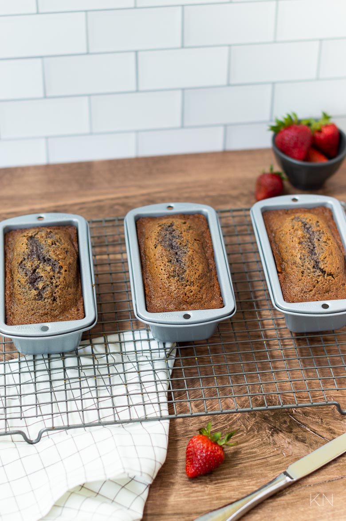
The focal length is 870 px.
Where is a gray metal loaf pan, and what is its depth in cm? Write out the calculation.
Location: (179, 318)
Endpoints: (163, 204), (192, 340)
Apparent span = √((192 − 163)² + (340 − 204)²) = 139 px
Actual span ≈ 12.6 cm
Distance from the camera = focal length × actual span / apparent span = 870 × 12.6 / 139 = 78.9 cm
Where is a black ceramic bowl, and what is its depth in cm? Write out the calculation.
Location: (309, 169)
Endpoints: (283, 171), (342, 162)
Apparent span = √((342 − 283)² + (171 − 162)²) = 60 px
Actual span ≈ 6.3 cm
Distance from the camera = focal length × actual span / apparent span = 870 × 6.3 / 60 = 91.3 cm
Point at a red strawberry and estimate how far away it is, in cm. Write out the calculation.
Location: (205, 451)
Endpoints: (187, 475), (233, 430)
Apparent span = √((233 − 187)² + (475 − 430)²) = 64 px
Actual span ≈ 5.4 cm
Distance from the camera = focal length × actual span / apparent span = 870 × 5.4 / 64 = 73.4 cm
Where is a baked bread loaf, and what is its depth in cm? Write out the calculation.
Location: (178, 264)
Endpoints: (164, 216), (191, 309)
Apparent span = √((191 − 164)² + (309 − 216)²) = 97 px
Actual span ≈ 9.0 cm
Distance from the camera = focal length × actual span / apparent span = 870 × 9.0 / 97 = 80.7 cm
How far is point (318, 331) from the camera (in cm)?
80.8
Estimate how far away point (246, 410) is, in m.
0.75
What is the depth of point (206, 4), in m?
0.89
